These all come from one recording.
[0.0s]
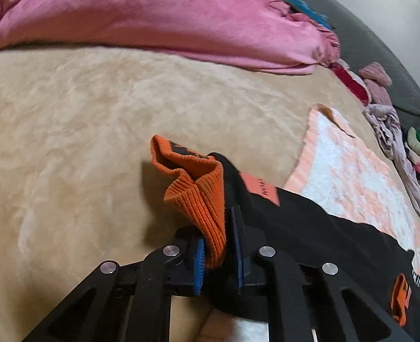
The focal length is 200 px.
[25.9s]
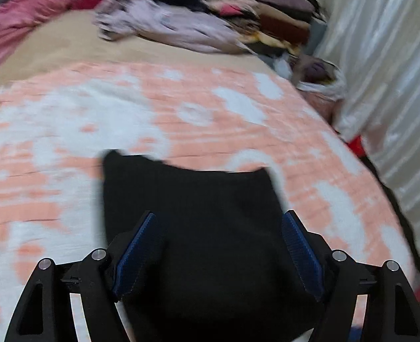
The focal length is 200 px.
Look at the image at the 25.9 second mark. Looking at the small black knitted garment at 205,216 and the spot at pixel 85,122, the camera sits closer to the small black knitted garment at 205,216.
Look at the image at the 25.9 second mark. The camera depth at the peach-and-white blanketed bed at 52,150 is 9.4 in.
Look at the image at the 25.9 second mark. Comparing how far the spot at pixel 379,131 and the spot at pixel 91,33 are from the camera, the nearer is the spot at pixel 91,33.
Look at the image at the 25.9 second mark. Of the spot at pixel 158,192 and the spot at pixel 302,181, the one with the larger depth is the spot at pixel 302,181.
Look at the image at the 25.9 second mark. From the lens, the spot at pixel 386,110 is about 40.0 in away.
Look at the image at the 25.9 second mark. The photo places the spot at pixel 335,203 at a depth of 12.3 in.
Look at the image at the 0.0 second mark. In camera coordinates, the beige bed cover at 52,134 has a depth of 4.8 in.
